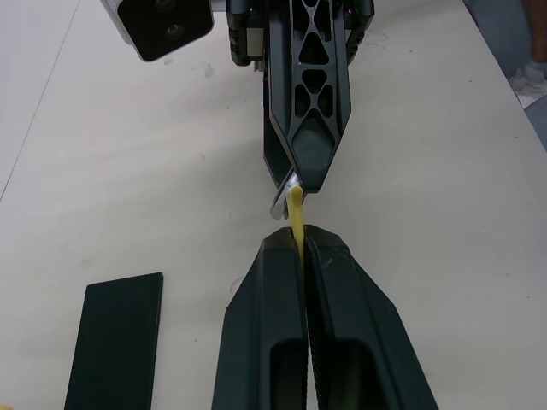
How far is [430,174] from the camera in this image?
209 mm

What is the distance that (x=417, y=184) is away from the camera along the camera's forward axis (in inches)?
8.19

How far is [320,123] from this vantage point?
111mm

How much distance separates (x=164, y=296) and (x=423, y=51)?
0.877 ft

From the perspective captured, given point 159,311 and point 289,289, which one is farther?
point 159,311

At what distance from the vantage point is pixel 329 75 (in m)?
0.11

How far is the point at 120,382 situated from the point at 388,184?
203 mm

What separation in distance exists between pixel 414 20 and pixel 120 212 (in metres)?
0.29

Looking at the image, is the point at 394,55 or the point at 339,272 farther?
the point at 394,55

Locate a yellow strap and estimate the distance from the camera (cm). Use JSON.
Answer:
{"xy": [296, 207], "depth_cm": 10.0}

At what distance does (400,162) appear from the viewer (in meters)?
0.22

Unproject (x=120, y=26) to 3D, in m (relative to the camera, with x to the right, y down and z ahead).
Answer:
(-0.060, -0.070, 0.132)

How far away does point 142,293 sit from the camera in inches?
8.90

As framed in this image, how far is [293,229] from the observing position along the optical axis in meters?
0.09

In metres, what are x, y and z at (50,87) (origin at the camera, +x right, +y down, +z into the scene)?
(-0.275, -0.143, 0.412)

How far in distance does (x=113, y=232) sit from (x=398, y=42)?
27.9 cm

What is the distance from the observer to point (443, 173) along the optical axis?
0.21 metres

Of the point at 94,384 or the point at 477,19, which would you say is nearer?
the point at 94,384
